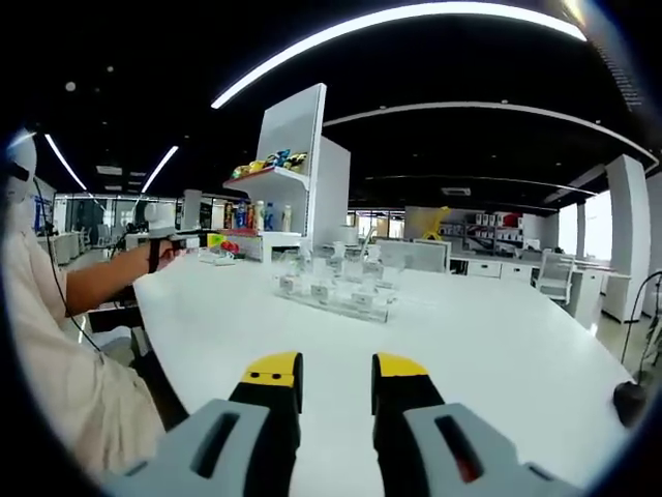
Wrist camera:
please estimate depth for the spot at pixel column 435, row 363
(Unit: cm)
~27 cm
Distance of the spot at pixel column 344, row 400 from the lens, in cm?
~20 cm
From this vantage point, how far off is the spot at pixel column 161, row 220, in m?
~0.34 m
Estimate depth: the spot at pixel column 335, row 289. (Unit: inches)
~20 in
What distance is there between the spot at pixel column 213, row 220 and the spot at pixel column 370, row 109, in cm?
~624 cm
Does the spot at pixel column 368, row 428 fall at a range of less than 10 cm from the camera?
no
